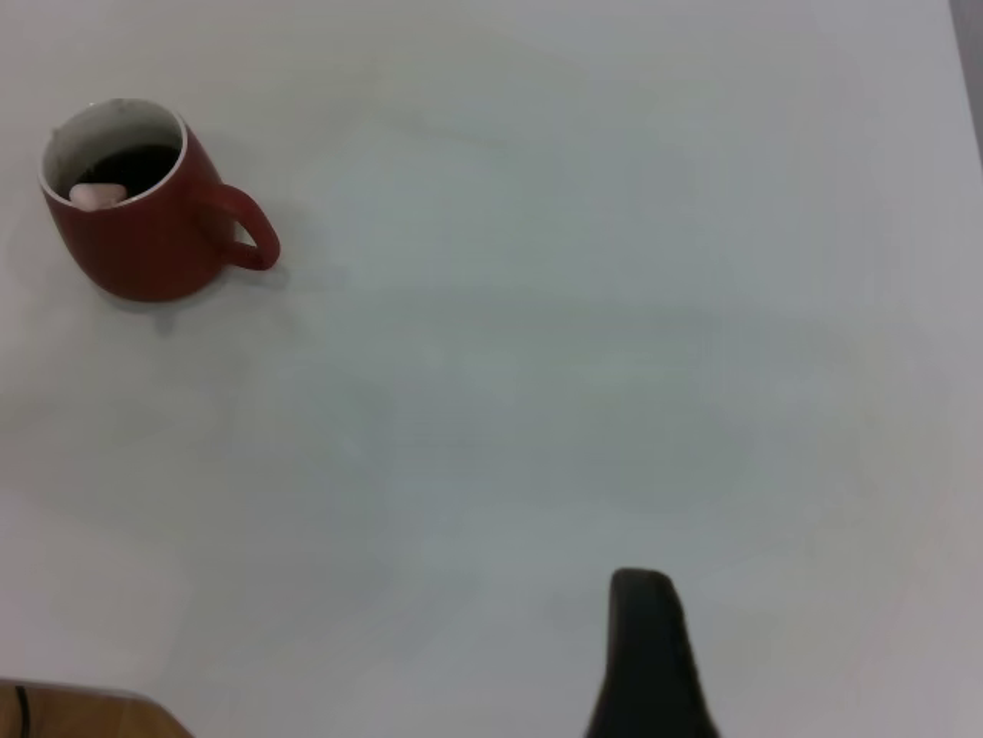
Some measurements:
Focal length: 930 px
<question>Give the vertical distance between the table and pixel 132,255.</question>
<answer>It's 0.053 metres up.</answer>
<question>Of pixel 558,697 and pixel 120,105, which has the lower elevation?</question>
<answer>Pixel 558,697 is lower.</answer>
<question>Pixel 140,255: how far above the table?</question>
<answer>Its height is 0.052 metres.</answer>
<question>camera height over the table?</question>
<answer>It's 0.481 metres up.</answer>
